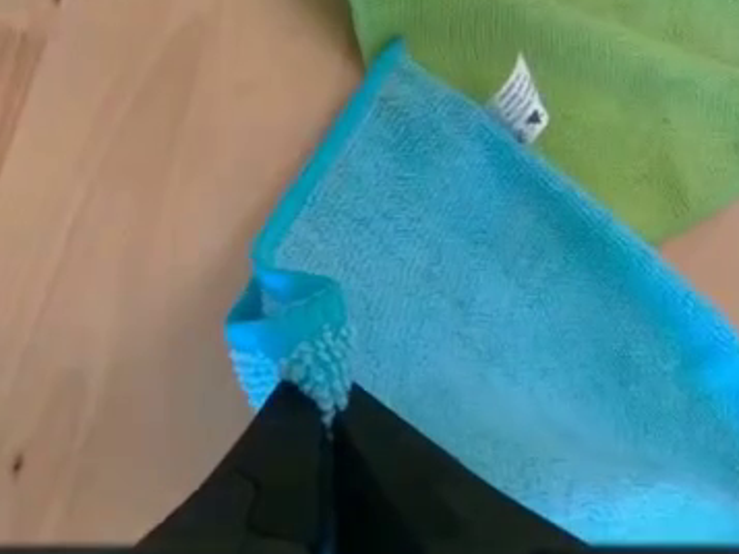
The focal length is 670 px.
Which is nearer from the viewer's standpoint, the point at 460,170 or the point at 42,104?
the point at 42,104

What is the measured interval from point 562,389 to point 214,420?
11.6 centimetres

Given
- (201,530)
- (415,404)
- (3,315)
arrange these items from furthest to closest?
(415,404) > (3,315) > (201,530)

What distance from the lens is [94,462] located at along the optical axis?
0.582ft

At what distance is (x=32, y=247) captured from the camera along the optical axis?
0.599 ft

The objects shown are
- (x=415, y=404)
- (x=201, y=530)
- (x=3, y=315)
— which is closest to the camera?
(x=201, y=530)

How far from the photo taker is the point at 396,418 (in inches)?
3.42

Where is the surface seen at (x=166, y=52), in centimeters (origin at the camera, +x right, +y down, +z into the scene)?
(-6.5, -7.2, 21.2)

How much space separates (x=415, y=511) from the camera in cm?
6.7

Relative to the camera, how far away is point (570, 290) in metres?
0.245

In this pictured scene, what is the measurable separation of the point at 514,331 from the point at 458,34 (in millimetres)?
105

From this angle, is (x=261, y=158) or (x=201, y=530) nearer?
(x=201, y=530)

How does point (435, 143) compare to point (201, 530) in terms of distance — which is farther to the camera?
point (435, 143)

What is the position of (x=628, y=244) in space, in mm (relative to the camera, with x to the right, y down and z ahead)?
(88, -11, 250)

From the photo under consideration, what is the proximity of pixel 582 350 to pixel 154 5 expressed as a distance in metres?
0.183

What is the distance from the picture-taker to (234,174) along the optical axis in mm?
213

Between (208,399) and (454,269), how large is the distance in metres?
0.091

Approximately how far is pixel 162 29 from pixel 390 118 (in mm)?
80

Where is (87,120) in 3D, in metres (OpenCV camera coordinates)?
(-0.086, -0.048, 0.197)

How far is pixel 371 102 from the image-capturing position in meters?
0.228

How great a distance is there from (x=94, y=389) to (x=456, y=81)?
15.9cm

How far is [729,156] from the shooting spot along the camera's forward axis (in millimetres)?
293

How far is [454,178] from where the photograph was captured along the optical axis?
234 mm
